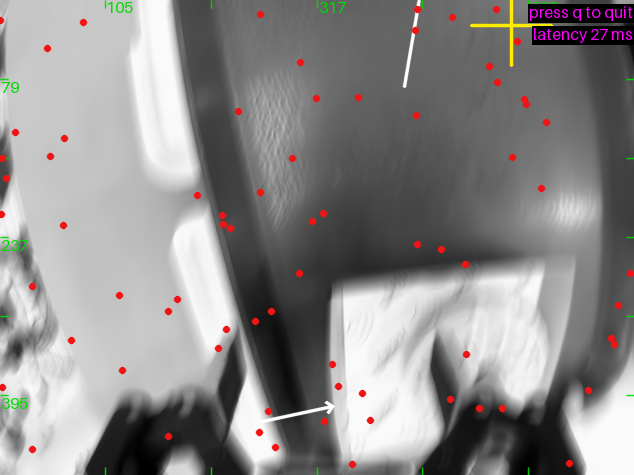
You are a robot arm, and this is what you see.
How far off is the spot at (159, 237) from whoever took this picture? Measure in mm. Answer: 419 mm
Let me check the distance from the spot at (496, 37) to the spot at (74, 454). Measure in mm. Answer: 924 mm
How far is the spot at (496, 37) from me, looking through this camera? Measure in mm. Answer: 248 mm
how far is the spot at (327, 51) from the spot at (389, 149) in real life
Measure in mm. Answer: 89 mm
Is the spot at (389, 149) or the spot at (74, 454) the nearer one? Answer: the spot at (389, 149)
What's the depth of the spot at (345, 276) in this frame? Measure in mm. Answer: 266 mm
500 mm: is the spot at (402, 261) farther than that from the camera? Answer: no
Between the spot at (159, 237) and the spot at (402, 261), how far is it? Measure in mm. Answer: 299 mm
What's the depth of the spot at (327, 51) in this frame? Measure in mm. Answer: 242 mm
